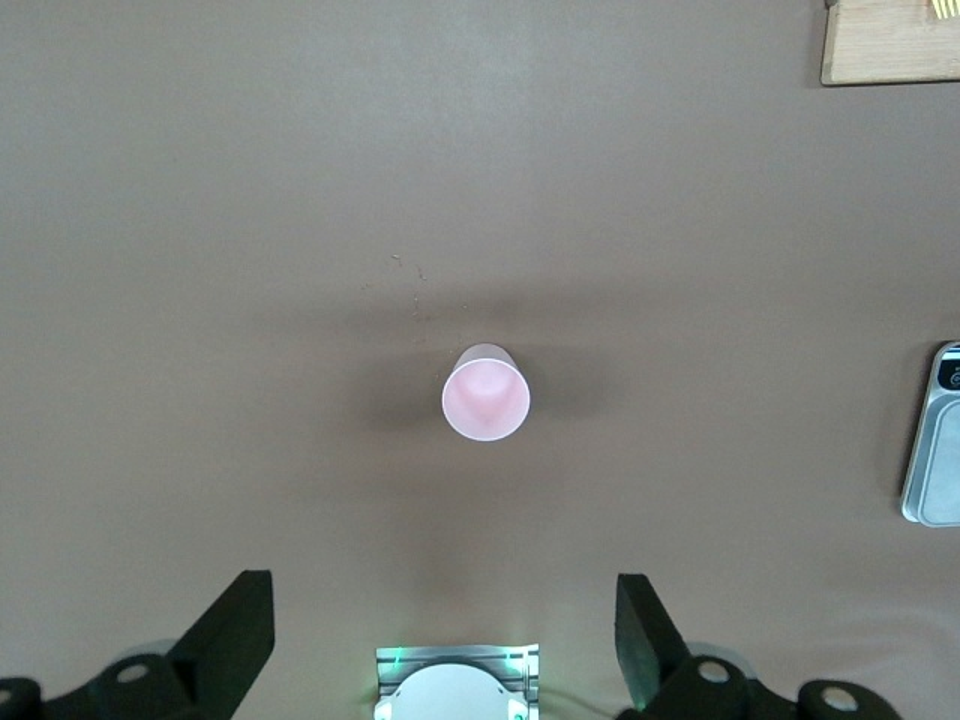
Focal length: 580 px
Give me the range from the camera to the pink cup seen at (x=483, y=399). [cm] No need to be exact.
55

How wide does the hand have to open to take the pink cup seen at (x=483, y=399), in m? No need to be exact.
0.08

